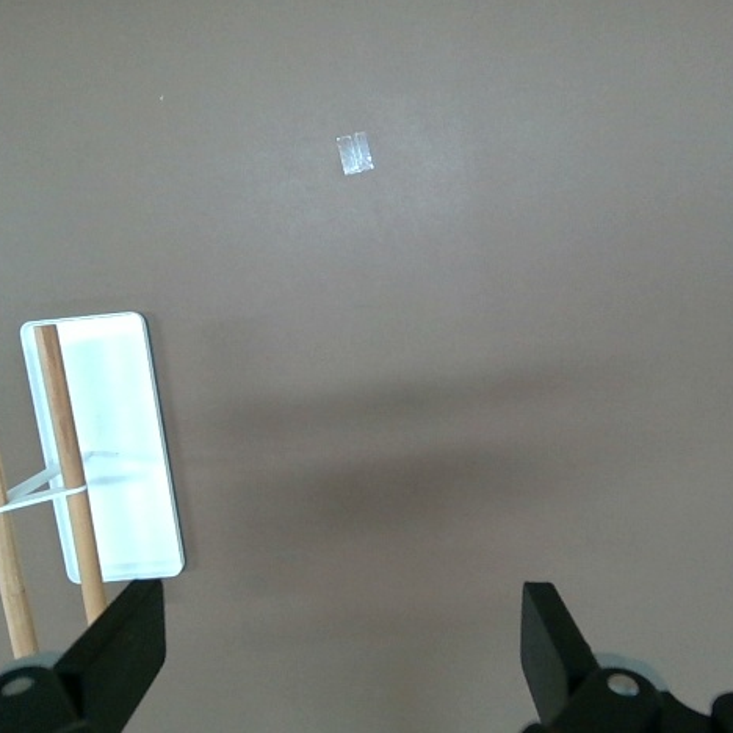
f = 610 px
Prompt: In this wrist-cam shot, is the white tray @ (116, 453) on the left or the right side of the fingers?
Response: left

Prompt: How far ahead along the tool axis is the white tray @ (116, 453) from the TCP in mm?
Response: around 364 millimetres

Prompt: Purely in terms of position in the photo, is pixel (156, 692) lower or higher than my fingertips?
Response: lower

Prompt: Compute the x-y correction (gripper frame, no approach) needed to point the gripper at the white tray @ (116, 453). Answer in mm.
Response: 225 millimetres left, then 49 millimetres down

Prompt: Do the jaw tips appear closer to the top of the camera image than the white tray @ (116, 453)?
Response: no

